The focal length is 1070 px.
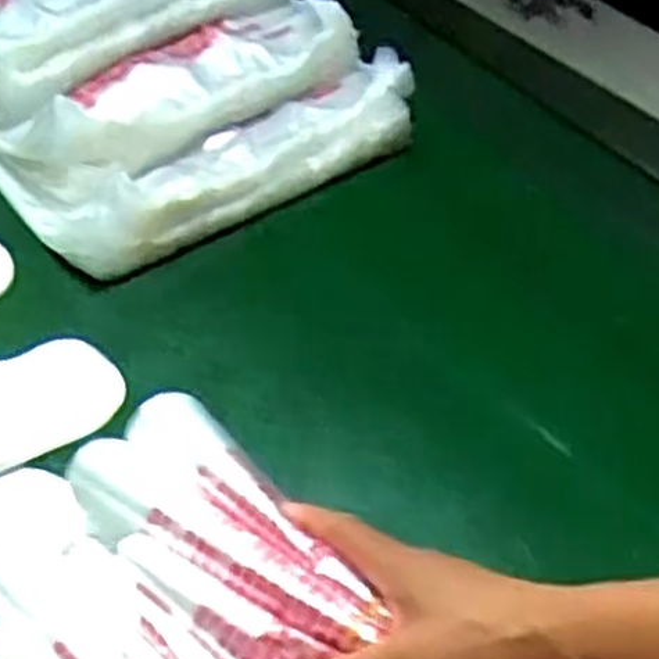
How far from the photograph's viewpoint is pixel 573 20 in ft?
2.717

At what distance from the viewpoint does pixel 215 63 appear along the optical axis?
2.593ft

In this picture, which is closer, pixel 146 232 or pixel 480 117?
pixel 146 232

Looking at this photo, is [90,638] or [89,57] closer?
[90,638]

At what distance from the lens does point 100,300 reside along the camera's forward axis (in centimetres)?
70.3

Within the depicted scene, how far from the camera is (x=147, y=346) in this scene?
68.5 cm

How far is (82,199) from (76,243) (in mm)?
33

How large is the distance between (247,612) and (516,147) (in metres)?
0.464

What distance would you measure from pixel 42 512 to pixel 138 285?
0.202 m

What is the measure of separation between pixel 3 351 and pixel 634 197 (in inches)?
18.44

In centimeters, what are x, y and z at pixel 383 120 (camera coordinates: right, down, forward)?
(3.9, -15.4, 80.4)

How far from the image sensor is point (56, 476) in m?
0.603

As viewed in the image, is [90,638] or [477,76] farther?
[477,76]

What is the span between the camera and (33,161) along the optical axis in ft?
2.359

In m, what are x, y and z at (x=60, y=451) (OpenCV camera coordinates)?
(-0.157, 0.071, 0.612)

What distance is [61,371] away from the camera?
0.645 metres

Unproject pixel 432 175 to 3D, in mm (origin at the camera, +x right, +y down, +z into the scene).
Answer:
(77, -117, 831)

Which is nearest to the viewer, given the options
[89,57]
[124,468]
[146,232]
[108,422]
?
[124,468]

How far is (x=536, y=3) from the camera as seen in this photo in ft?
2.786

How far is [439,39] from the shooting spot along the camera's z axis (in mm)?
843

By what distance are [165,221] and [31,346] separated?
0.421ft

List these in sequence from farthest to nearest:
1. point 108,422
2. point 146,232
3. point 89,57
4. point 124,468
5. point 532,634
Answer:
1. point 89,57
2. point 146,232
3. point 108,422
4. point 124,468
5. point 532,634

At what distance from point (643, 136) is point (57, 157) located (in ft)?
1.338
